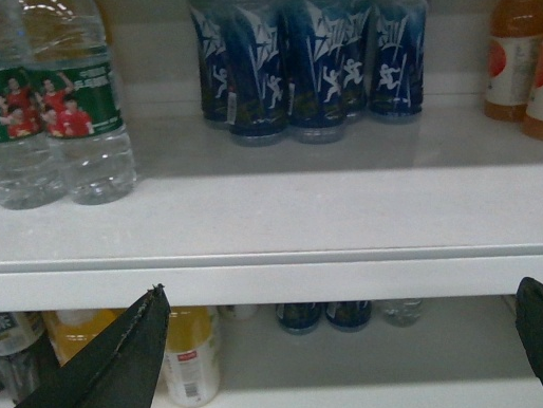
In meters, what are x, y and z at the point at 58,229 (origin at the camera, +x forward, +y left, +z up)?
(0.352, 0.171, -0.021)

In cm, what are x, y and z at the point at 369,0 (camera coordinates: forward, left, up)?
(47.6, -11.1, 23.1)

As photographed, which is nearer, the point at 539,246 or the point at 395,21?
the point at 539,246

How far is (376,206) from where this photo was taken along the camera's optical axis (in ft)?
1.170

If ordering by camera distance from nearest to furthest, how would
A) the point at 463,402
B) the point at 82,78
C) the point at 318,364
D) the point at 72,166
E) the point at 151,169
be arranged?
the point at 82,78 < the point at 72,166 < the point at 151,169 < the point at 463,402 < the point at 318,364

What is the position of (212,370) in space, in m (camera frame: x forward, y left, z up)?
(0.517, 0.071, -0.204)

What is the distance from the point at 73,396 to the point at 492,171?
42.1 centimetres

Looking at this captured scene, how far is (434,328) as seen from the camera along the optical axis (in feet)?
2.029

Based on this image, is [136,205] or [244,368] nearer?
[136,205]

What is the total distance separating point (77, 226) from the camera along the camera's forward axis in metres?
0.354

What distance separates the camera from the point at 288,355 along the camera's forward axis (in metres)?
0.593

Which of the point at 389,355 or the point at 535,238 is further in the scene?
the point at 389,355

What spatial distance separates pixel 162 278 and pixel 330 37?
292 mm

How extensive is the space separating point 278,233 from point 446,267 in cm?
12.7

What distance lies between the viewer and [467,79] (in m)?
0.557

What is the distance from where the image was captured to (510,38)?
470mm

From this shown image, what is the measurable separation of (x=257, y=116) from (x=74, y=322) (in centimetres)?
28.8

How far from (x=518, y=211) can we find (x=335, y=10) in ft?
0.852

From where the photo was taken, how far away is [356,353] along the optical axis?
0.589 metres

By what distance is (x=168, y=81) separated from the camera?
58.1cm

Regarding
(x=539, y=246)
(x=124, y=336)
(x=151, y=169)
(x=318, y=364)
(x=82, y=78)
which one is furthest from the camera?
(x=318, y=364)

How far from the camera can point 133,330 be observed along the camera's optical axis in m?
0.083

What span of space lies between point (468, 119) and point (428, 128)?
65 millimetres
